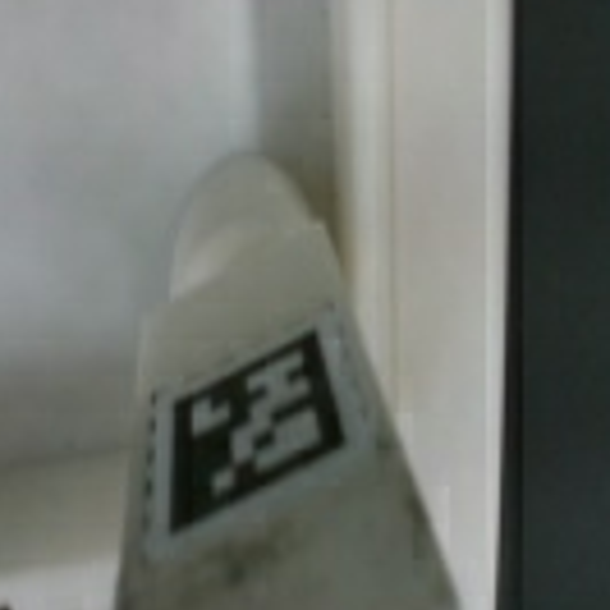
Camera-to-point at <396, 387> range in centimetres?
13.9
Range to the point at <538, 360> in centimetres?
17.3
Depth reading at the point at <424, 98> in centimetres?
12.9
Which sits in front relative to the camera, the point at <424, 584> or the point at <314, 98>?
point at <424, 584>
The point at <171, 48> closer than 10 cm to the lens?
No
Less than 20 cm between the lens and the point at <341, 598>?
Yes
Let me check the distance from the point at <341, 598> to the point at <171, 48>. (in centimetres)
9.7
